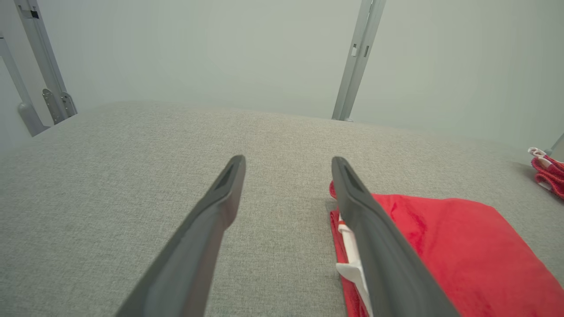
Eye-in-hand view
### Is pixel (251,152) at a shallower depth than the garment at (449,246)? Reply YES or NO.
NO.

